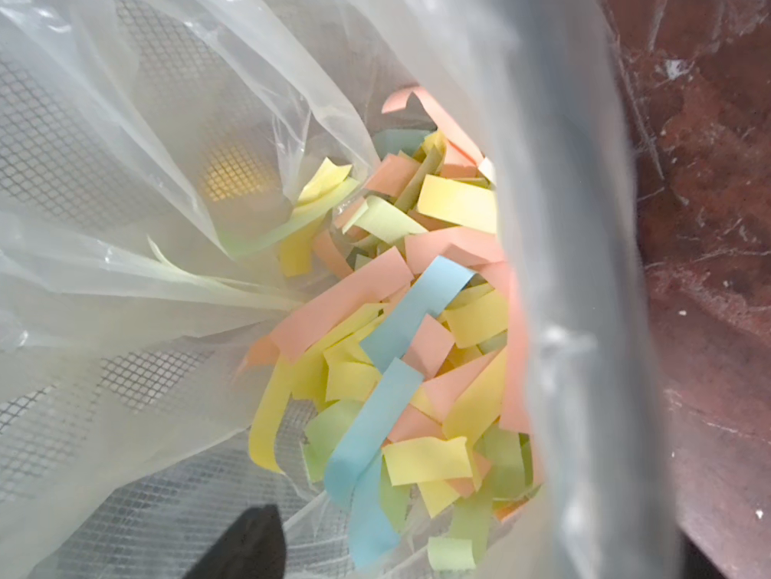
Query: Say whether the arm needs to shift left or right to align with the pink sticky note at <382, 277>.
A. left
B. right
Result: A.
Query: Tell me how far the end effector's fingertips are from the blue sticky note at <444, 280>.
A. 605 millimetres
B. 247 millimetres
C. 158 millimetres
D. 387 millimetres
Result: C.
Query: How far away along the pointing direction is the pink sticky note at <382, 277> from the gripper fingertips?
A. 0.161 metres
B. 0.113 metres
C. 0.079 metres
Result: A.
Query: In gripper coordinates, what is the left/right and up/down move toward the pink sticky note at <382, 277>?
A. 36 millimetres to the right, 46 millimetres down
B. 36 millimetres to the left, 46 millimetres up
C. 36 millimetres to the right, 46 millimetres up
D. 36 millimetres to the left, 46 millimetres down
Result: D.
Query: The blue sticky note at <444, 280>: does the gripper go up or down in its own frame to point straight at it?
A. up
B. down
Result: B.
